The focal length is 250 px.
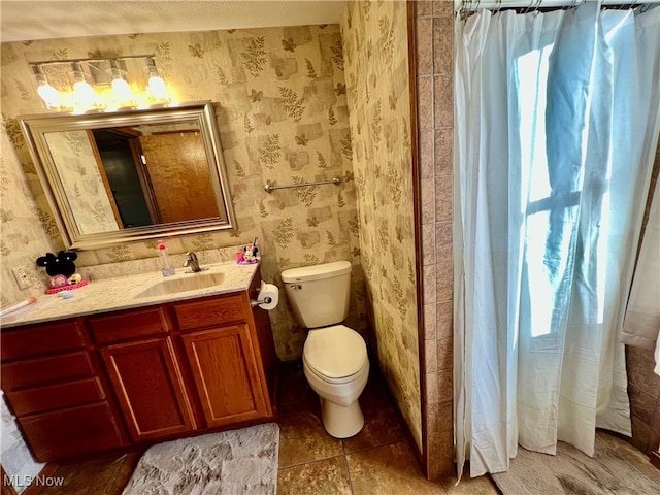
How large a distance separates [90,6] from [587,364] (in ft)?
9.21

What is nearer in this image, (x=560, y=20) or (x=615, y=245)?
(x=560, y=20)

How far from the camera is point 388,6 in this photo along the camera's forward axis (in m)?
0.88

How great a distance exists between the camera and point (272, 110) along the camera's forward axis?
63.4 inches

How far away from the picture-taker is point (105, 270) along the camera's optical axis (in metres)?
1.66

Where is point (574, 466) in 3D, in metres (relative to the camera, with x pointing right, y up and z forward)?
(1.10, -0.98, 1.13)

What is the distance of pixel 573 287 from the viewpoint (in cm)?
105

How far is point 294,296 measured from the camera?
1659 mm

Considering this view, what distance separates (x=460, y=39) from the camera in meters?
0.80

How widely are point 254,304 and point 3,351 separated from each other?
3.66 ft

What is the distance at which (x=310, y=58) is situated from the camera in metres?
1.57

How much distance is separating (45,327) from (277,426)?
4.15 feet

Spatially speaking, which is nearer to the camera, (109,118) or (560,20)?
(560,20)

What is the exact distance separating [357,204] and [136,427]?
5.95ft

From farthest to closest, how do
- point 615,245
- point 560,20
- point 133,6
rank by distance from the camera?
point 133,6
point 615,245
point 560,20

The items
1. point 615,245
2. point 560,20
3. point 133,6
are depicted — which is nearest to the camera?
point 560,20

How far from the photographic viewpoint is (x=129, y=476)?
1303 millimetres

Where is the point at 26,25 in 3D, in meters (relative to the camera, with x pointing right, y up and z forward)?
(-1.53, 1.12, 1.28)

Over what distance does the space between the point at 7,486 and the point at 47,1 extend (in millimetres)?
2182

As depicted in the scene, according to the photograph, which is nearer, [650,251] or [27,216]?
[650,251]

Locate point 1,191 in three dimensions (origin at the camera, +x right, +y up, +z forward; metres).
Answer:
(-1.77, 0.30, 1.36)

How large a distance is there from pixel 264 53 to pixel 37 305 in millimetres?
1882

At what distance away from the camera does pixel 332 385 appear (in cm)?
124
